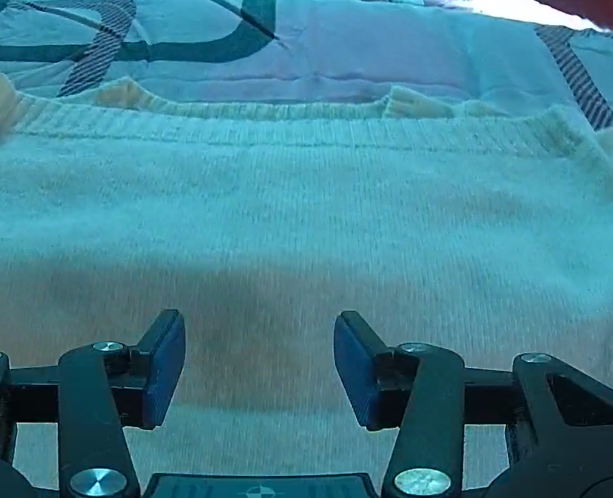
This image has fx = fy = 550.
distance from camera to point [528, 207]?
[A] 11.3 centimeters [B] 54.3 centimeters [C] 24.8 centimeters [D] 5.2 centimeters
[C]

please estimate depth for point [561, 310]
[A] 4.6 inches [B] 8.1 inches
[B]

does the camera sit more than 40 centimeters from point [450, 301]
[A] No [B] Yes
[A]

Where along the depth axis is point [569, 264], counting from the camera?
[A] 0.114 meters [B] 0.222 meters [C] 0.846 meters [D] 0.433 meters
[B]

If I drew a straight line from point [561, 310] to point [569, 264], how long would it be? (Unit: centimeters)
2.6 centimeters

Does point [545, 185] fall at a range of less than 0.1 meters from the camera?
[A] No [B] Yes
[A]

